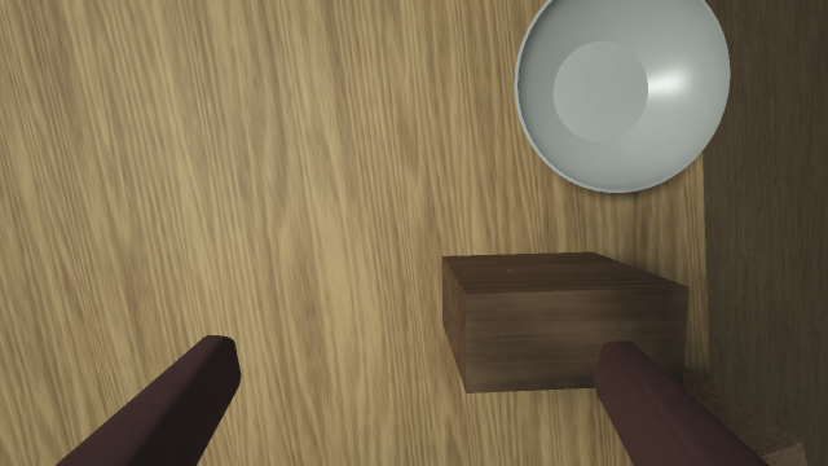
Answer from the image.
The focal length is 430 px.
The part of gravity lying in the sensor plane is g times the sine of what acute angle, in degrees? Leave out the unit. 8
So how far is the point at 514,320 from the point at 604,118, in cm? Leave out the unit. 20.5
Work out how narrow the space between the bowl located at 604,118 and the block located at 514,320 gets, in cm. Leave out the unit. 5.2
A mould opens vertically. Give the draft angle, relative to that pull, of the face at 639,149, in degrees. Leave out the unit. 57
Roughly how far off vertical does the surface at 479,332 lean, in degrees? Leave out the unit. 90
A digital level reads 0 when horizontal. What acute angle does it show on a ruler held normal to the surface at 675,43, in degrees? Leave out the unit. 53
